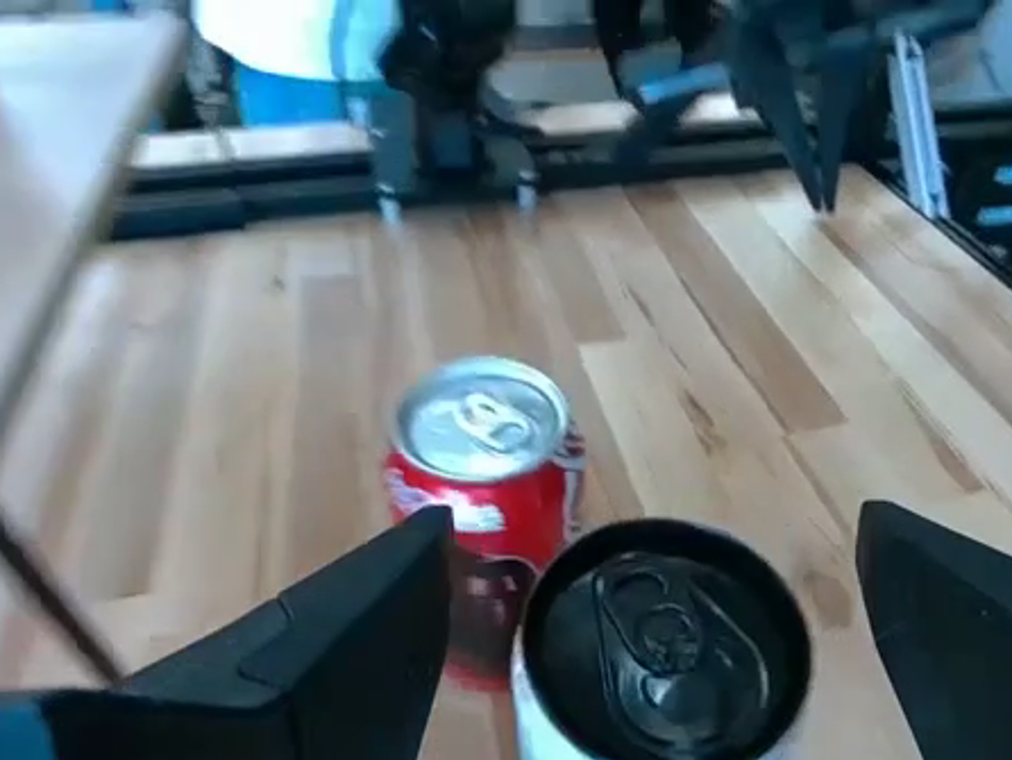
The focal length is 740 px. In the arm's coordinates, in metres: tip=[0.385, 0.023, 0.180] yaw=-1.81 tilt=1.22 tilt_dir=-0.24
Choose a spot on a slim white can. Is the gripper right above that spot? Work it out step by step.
Slim white can: at (652, 679)
Going straight down, the gripper lands at: (649, 650)
Error right in the image ≈ 0.000 m
Error up in the image ≈ -0.004 m
Image right, in the arm's axes = (cos(yaw), sin(yaw)) = (cos(-1.81), sin(-1.81)) = (-0.237, -0.972)
Image up, in the arm's axes = (-sin(yaw), cos(yaw)) = (0.972, -0.237)
Move = error right × image right + error up × image up = 0.000 × (-0.237, -0.972) + (-0.004) × (0.972, -0.237) = (-0.004, 0.001) m
Goal = tip + move = (0.385, 0.023) + (-0.004, 0.001) = (0.381, 0.024) m
Length of the move = √((-0.004)² + 0.001²) = 0.004 m
Lined up (within 0.02 m)? 0.004 < 0.02, so yes
